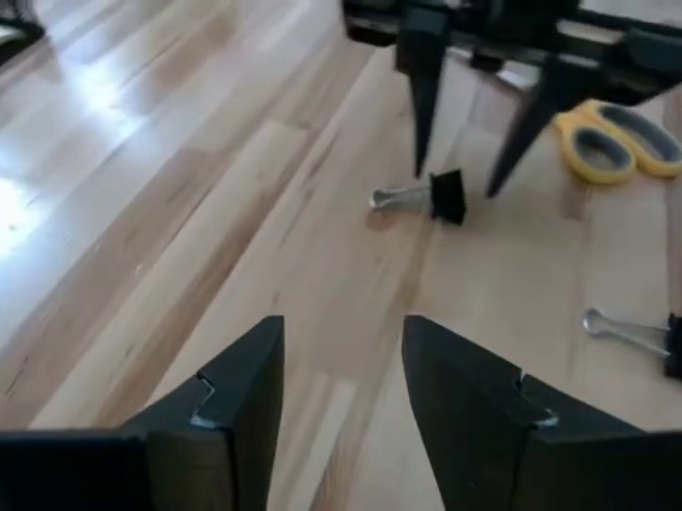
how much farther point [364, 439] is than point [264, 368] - 0.134 metres
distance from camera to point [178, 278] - 0.261 metres
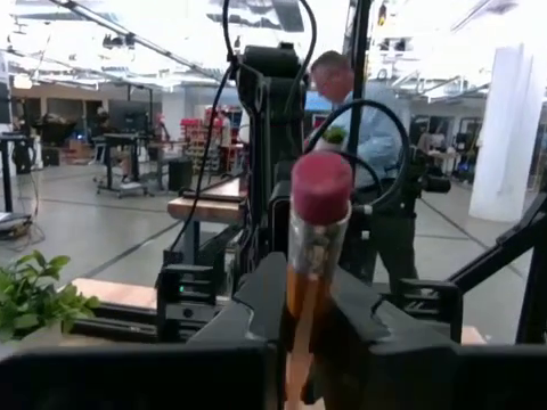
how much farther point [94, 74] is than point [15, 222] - 1.446 metres
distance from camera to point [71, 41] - 4.781 metres
